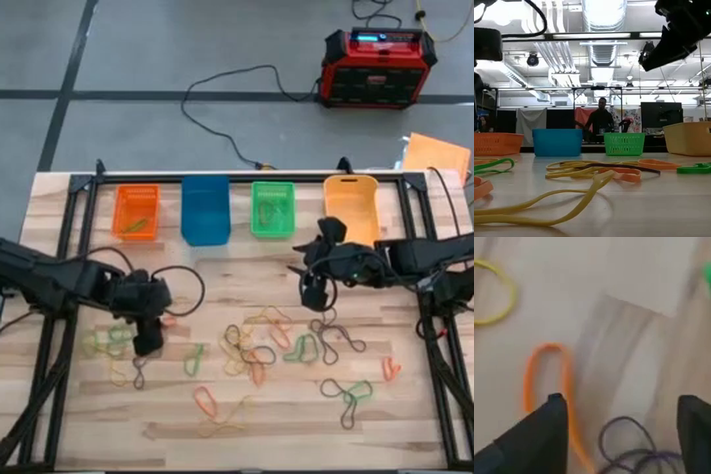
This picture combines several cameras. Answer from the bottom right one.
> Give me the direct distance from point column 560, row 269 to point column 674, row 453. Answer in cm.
The distance is about 11 centimeters.
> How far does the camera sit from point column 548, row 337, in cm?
Looks like 18 centimeters.
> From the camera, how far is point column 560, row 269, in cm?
Around 18 centimeters.
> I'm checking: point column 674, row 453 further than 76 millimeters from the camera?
yep
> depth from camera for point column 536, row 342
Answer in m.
It's 0.18 meters away.
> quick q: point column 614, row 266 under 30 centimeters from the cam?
yep
